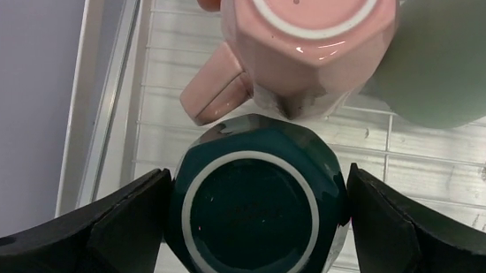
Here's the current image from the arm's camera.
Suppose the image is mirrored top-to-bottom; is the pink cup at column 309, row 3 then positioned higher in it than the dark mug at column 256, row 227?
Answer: no
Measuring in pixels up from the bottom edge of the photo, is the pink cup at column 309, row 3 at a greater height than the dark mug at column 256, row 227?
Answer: yes
